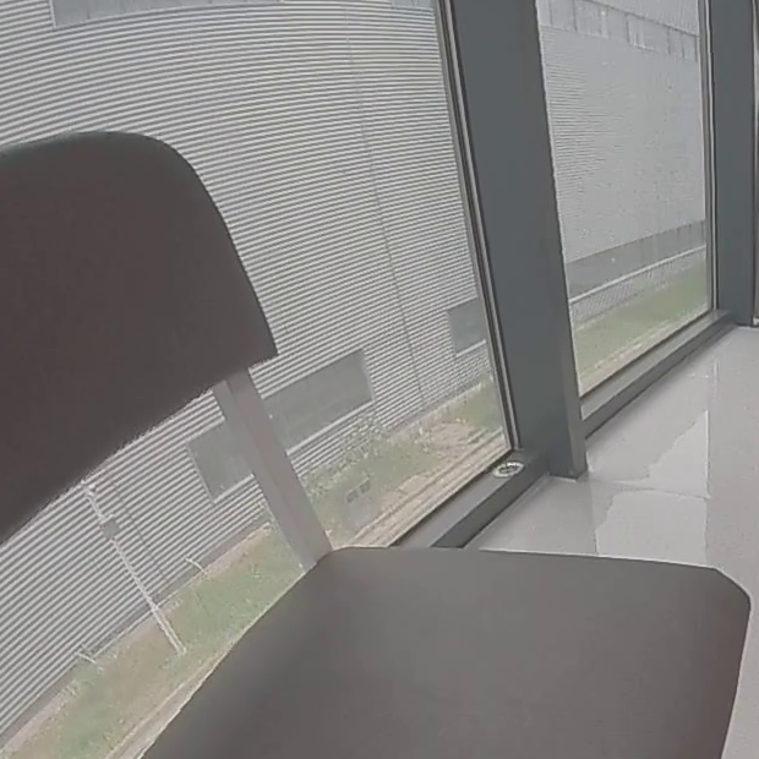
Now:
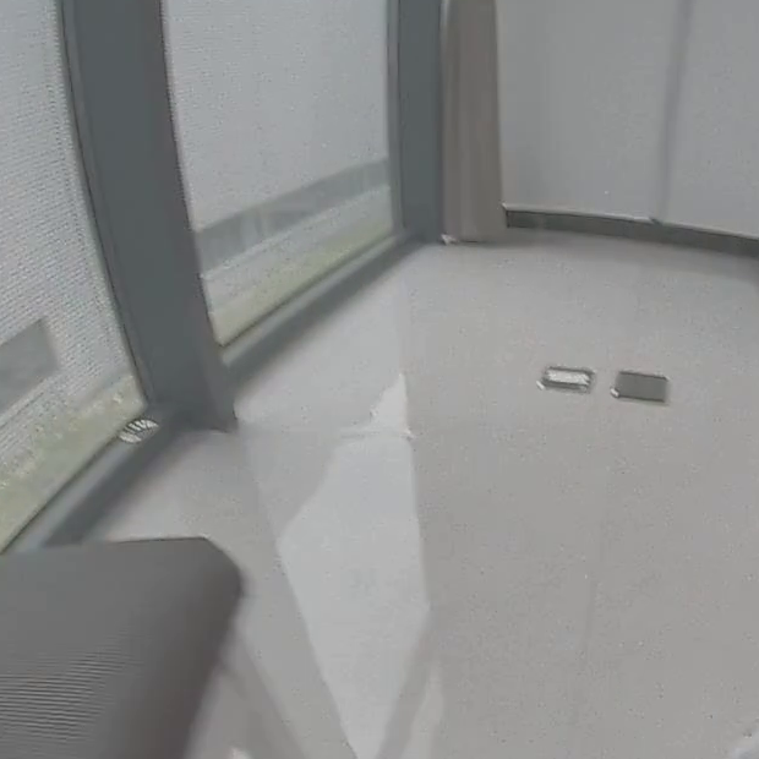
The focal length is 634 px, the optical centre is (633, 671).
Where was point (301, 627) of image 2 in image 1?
hidden
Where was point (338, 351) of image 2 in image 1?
[670, 420]
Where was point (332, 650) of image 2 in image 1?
hidden
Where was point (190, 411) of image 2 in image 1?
[550, 457]
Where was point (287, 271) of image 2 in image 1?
[625, 344]
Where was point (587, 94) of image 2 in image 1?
out of view
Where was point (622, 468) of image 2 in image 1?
out of view
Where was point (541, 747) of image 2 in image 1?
out of view
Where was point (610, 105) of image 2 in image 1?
out of view
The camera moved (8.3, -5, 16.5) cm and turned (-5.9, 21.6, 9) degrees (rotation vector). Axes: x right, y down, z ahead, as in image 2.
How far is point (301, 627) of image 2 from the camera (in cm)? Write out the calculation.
Same point in image 1: hidden, so can't triangulate
Estimated depth ≈ 80.3 cm
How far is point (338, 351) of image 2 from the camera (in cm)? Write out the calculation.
Same point in image 1: (670, 420)
Lens distortion: too large to triangulate
Estimated depth ≈ 137.2 cm
